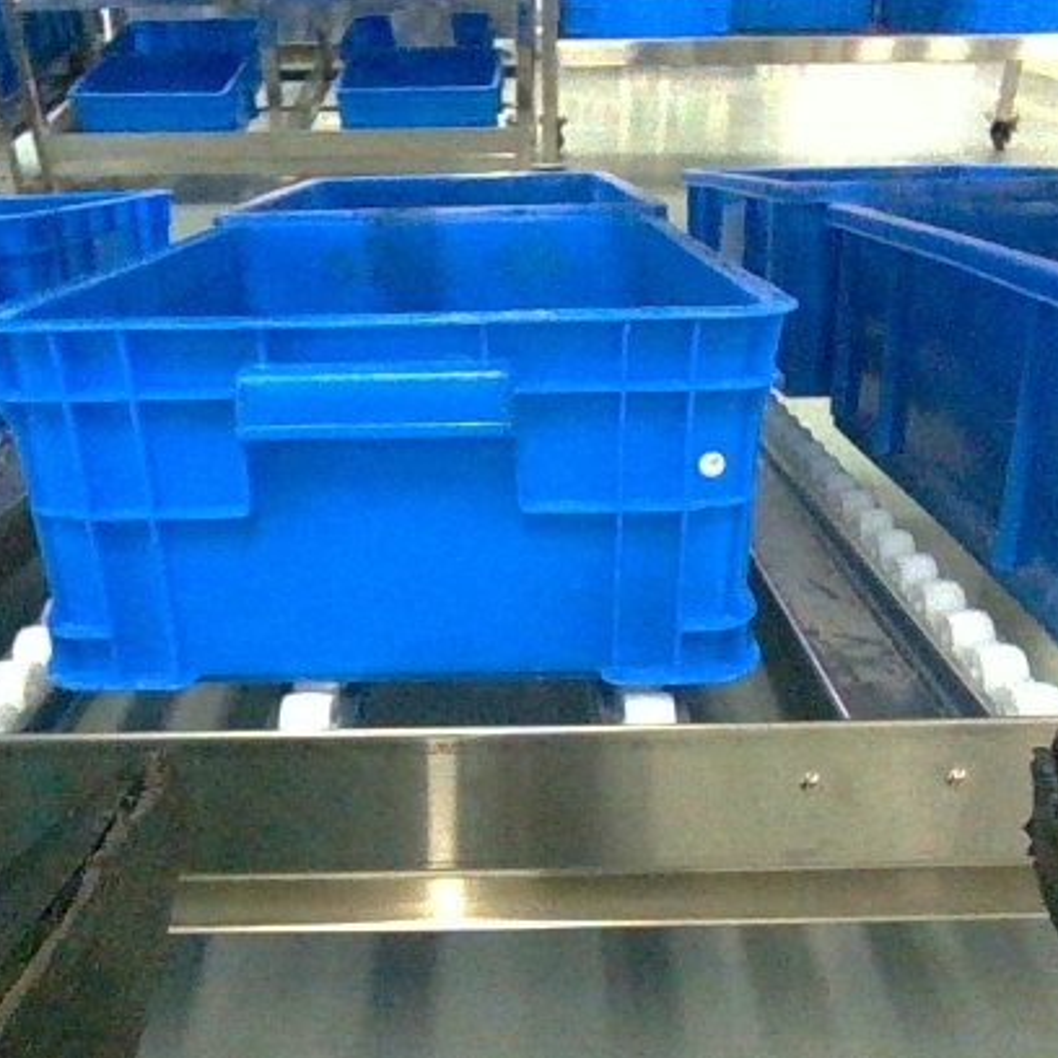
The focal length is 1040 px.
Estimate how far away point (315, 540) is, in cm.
42.5
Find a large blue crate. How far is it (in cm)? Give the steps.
Position in the image: (452, 444)
Endpoints: (20, 449), (756, 445)
Span in pixels = √((756 - 20)² + (449 - 445)²) = 736 px
Actual span ≈ 29.1 cm
Depth = focal length × actual span / span in pixels = 1040 × 29.1 / 736 = 41.1 cm
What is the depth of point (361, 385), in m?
0.383
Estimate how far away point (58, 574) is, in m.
0.435
